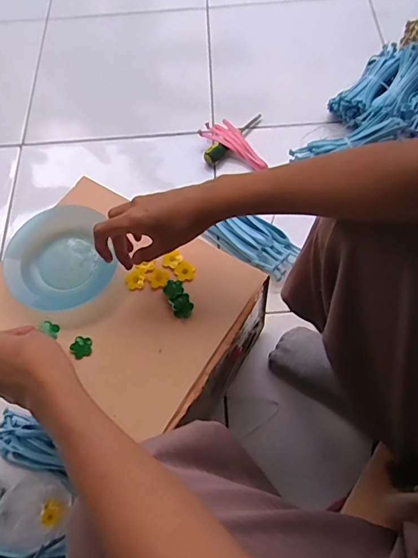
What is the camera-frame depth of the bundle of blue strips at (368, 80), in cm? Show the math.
Edge pixels: (399, 51), (333, 119)
Real span across the view ≈ 19.6 cm
Span in the image = √((399 − 333)² + (119 − 51)²) = 95 px
Focal length ≈ 450 px
Distance from the camera = focal length × real span ÷ span in the image = 450 × 19.6 ÷ 95 = 92.8 cm
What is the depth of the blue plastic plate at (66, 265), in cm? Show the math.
Edge pixels: (2, 265), (116, 266)
Real span across the view ≈ 13.3 cm
Span in the image = √((116 − 2)² + (266 − 265)²) = 114 px
Distance from the camera = focal length × real span ÷ span in the image = 450 × 13.3 ÷ 114 = 52.5 cm
